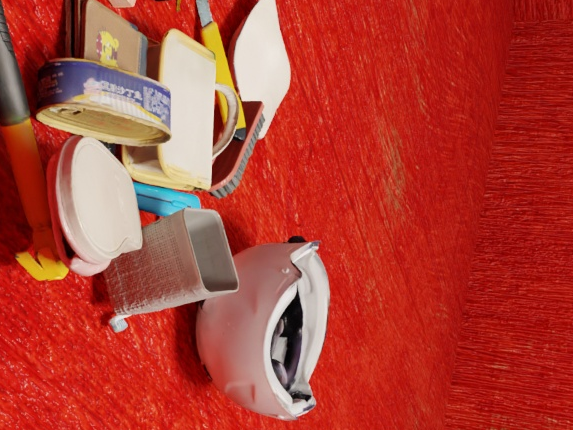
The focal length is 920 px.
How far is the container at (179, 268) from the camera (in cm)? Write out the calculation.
Edge pixels: (104, 277), (229, 245)
Actual size across the view ~ 13.5 cm
Size in the image = sqrt((229 - 104)**2 + (277 - 245)**2) = 129 px
Depth = focal length * actual size / size in the image = 920 * 13.5 / 129 = 96.3 cm
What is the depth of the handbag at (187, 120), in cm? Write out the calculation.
Edge pixels: (199, 43), (147, 184)
Actual size across the view ~ 16.9 cm
Size in the image = sqrt((199 - 147)**2 + (184 - 43)**2) = 150 px
Depth = focal length * actual size / size in the image = 920 * 16.9 / 150 = 103.7 cm
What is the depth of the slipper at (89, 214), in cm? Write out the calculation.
Edge pixels: (74, 135), (100, 273)
Actual size across the view ~ 12.3 cm
Size in the image = sqrt((100 - 74)**2 + (273 - 135)**2) = 140 px
Depth = focal length * actual size / size in the image = 920 * 12.3 / 140 = 80.8 cm
